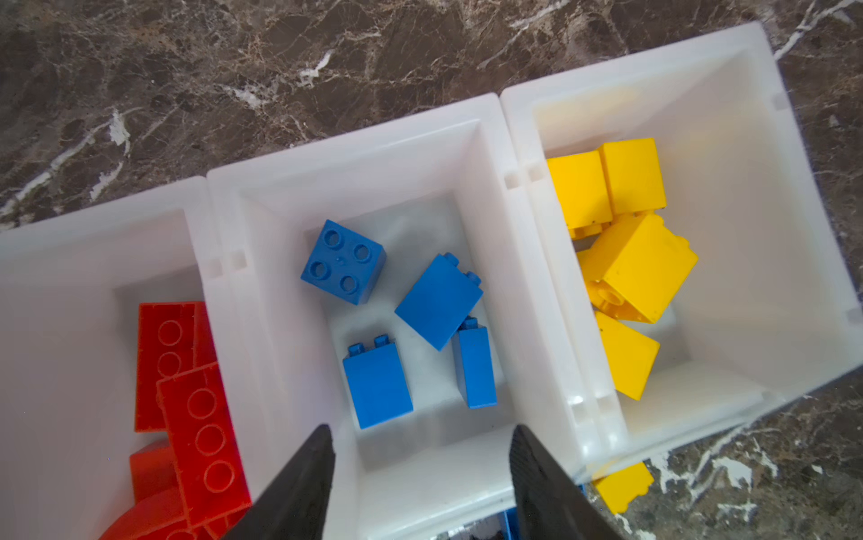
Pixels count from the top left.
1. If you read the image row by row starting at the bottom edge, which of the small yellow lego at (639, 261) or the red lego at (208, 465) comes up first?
the red lego
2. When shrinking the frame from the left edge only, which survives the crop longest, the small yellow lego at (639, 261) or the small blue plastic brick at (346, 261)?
the small yellow lego
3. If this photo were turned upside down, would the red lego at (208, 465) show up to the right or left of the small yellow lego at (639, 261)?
right
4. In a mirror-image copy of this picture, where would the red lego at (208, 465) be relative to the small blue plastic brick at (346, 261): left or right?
right
